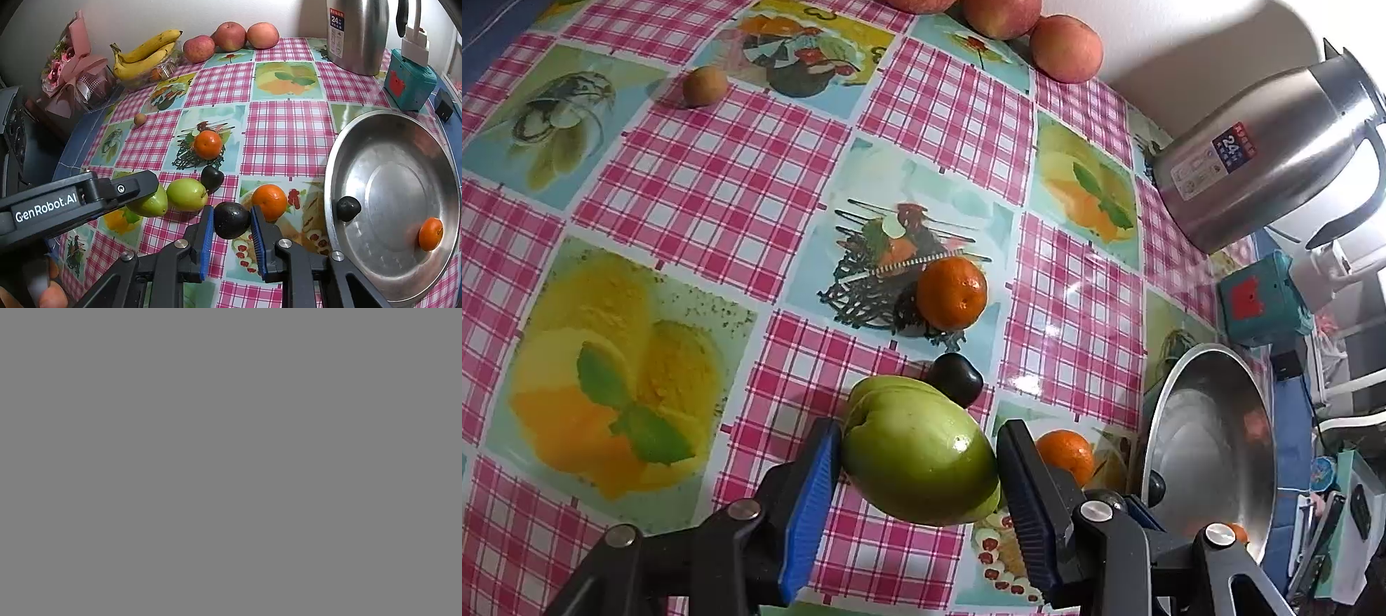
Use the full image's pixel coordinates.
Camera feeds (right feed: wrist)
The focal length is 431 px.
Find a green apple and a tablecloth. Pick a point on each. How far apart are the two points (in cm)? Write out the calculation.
Green apple: at (918, 464), depth ~ 10.6 cm
Tablecloth: at (711, 185), depth ~ 20.4 cm
Difference in the image plane ~ 15.2 cm
Depth difference = 20.4 - 10.6 = 9.8 cm
Straight-line distance = sqrt(difference in the image plane**2 + depth difference**2) = sqrt(15.2**2 + 9.8**2) = 18.1 cm
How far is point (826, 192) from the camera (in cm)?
23.0
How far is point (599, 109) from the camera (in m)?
0.19
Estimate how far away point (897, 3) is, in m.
0.30
